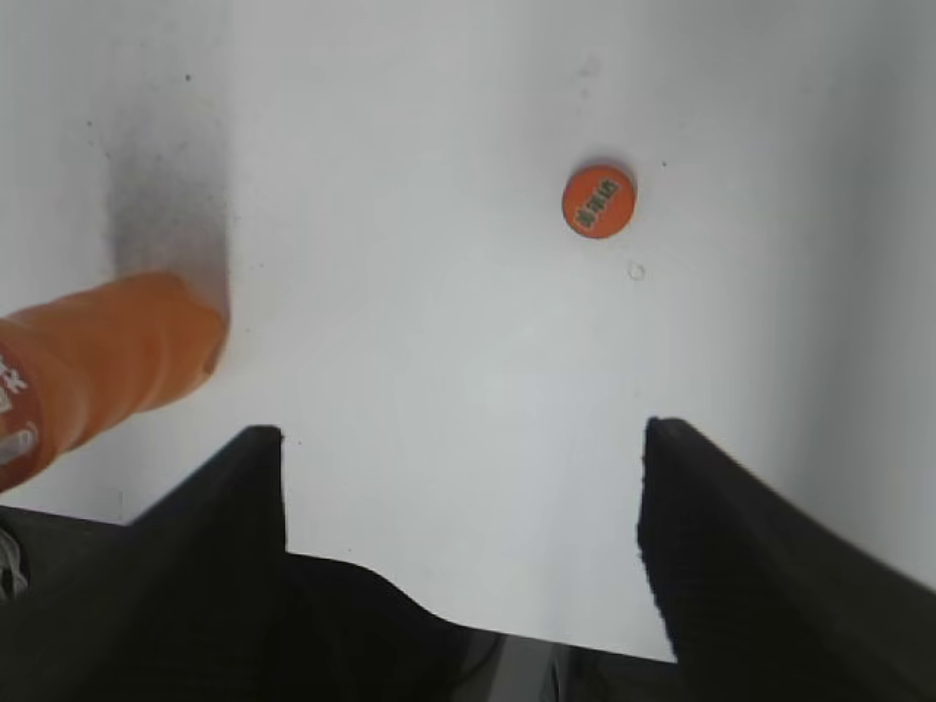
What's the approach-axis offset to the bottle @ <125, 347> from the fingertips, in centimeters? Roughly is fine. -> Looks like 15 cm.
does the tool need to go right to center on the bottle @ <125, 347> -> no
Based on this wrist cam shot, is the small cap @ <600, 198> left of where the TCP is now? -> no
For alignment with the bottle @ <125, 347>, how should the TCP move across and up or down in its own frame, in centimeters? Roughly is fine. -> Shift 13 cm left and 5 cm down.
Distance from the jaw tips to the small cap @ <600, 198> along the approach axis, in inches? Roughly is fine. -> 6 in or so.
